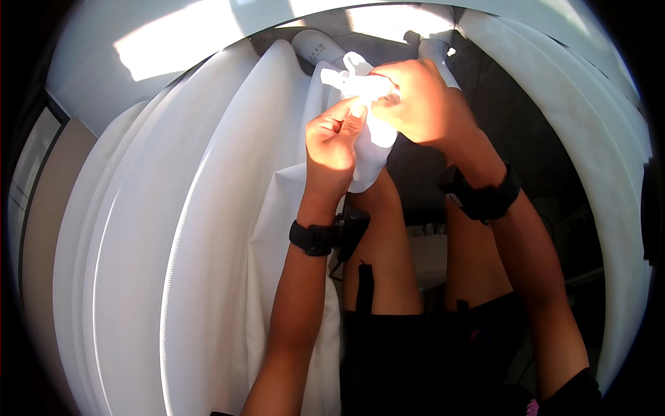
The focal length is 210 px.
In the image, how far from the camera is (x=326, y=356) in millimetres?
298

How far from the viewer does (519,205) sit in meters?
0.147

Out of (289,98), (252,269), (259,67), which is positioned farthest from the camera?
(289,98)

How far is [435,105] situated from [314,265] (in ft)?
0.682

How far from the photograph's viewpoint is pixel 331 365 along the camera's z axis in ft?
0.957

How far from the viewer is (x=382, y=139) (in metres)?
0.229

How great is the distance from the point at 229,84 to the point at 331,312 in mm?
513

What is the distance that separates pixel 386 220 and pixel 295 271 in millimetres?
198

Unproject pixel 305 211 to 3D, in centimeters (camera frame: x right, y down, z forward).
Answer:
(-3.1, -0.3, 23.0)

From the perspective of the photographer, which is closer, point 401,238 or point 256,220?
point 256,220

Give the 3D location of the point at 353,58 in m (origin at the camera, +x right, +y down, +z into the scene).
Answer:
(0.031, -0.235, 0.260)

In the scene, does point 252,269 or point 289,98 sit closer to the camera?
point 252,269

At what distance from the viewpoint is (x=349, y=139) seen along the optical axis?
0.208 meters

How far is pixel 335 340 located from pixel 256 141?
34.7cm

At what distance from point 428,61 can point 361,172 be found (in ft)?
0.519

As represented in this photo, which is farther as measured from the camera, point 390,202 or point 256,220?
point 390,202

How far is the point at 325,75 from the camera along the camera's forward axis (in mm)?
237

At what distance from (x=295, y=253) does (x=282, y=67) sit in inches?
16.73

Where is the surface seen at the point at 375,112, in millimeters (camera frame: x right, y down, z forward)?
(41, -99, 190)

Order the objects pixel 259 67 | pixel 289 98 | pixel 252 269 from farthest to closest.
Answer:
1. pixel 289 98
2. pixel 259 67
3. pixel 252 269

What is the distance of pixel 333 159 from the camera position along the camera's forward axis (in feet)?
0.679

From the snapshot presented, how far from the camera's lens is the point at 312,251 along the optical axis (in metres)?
0.236

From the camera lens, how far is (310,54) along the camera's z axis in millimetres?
493
